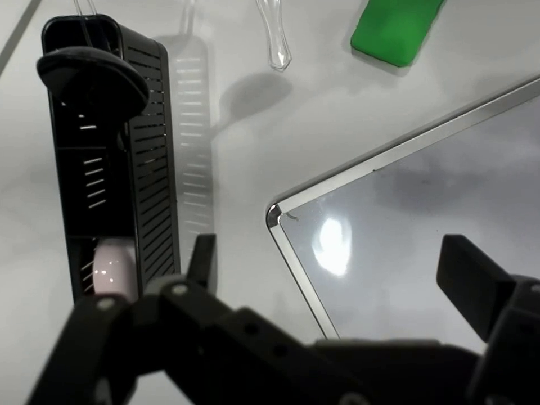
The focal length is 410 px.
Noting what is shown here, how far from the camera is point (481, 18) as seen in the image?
0.365m

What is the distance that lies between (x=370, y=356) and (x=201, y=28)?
37.4 centimetres

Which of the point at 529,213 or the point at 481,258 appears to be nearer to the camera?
the point at 481,258

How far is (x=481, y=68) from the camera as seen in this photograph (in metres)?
0.373

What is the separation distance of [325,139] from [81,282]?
26.1 cm

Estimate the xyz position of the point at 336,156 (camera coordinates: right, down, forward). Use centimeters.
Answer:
(6.4, -4.5, 40.4)

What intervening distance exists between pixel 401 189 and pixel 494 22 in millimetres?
160

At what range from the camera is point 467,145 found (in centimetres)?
38.5

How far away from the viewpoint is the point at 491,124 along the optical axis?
0.379 metres

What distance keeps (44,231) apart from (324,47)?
0.361 m

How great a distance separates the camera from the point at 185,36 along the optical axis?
0.399 m

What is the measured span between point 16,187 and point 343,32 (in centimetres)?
38.4

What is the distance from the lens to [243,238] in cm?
43.3

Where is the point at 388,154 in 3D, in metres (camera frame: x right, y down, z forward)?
(0.111, -0.045, 0.395)

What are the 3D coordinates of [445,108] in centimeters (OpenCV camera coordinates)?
(15.8, -8.5, 38.3)

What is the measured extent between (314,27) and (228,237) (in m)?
0.222

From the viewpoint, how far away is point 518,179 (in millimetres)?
383

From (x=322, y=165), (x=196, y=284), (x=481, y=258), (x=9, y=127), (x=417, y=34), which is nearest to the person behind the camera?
(x=196, y=284)

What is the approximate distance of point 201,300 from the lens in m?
0.110

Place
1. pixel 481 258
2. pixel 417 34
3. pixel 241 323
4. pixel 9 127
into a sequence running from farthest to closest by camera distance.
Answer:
1. pixel 9 127
2. pixel 417 34
3. pixel 481 258
4. pixel 241 323

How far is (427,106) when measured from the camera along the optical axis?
38.4cm

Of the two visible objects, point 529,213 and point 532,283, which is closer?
point 532,283
